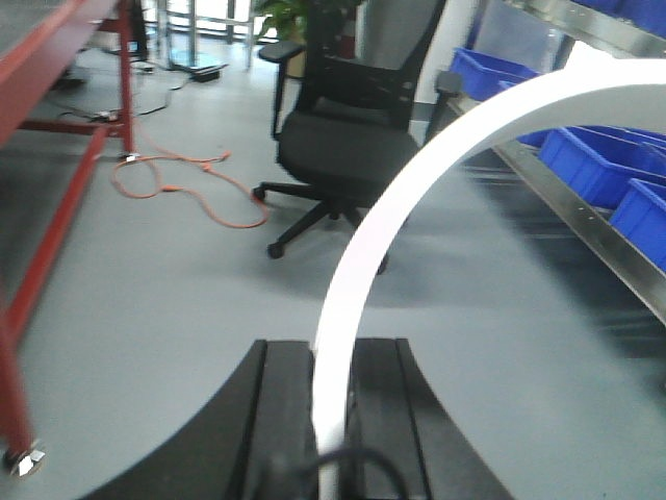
[request] how far behind point [270, 464], depth-wise, is point [585, 326], in m? A rough figure will do.
[reply] 1.7m
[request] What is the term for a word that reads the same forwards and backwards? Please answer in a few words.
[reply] A palindrome
[request] How far into the scene is the PVC pipe @ [380, 214], counting from the camera, in m? A rough figure will do.
[reply] 0.1m
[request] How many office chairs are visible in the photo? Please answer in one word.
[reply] One
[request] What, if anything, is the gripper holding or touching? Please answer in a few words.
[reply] A curved white tube
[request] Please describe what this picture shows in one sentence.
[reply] A gripper holds a curved white tube in a room with a grey floor, where a black office chair, an orange cord, a red metal frame and blue bins are visible.
[request] Compute the norm of the vector from the PVC pipe @ [380, 214] to point [181, 245]. Give it in m. A rough figure will do.
[reply] 1.8m
[request] How far from the camera would you say point [644, 92] is, in m? A rough figure will do.
[reply] 0.1m
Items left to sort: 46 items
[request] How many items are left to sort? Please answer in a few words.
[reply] 46 items
